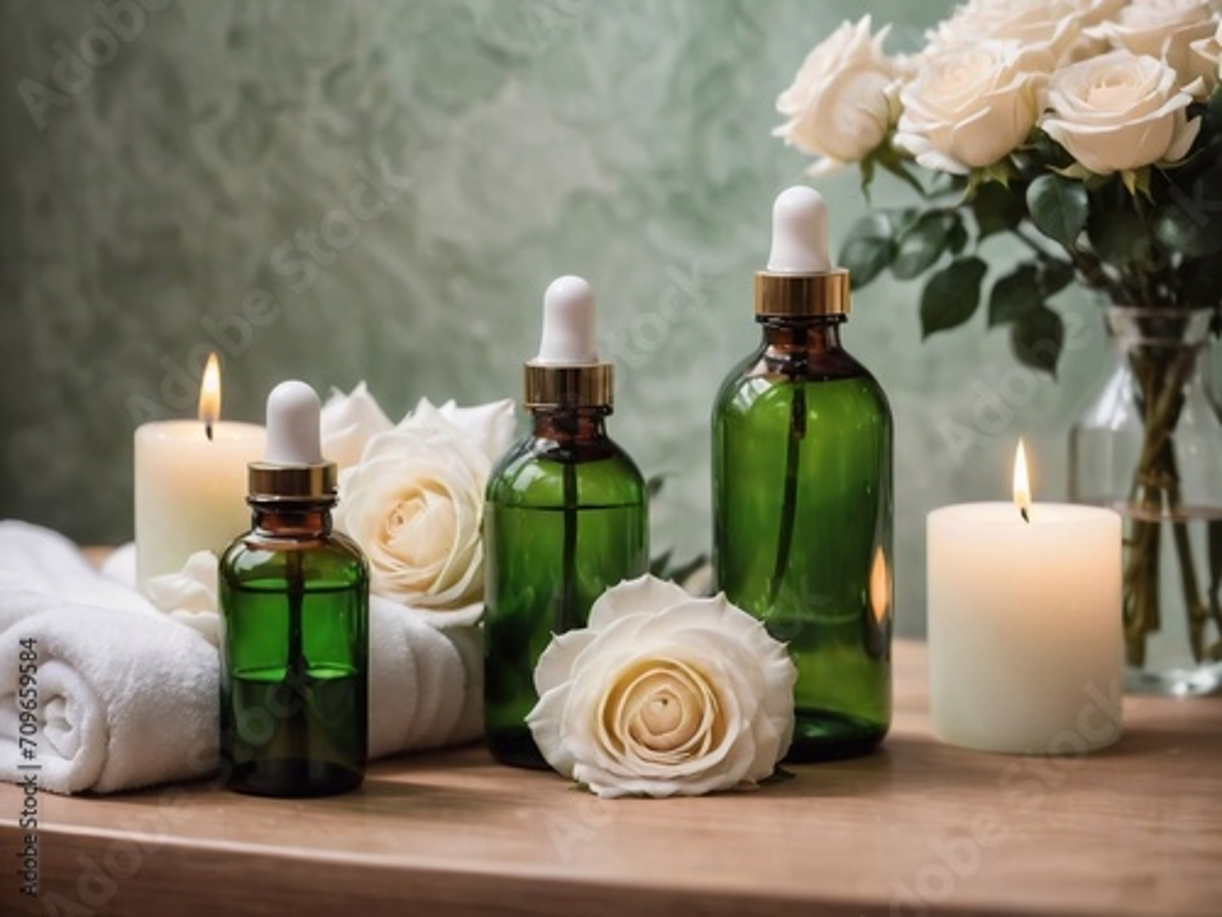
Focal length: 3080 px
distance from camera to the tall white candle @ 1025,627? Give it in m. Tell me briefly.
0.923 meters from the camera.
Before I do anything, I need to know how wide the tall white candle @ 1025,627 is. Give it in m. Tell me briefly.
Approximately 0.057 meters.
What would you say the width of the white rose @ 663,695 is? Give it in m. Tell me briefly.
Close to 0.071 meters.
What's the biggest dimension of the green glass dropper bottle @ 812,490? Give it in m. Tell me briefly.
I make the green glass dropper bottle @ 812,490 about 0.166 meters.
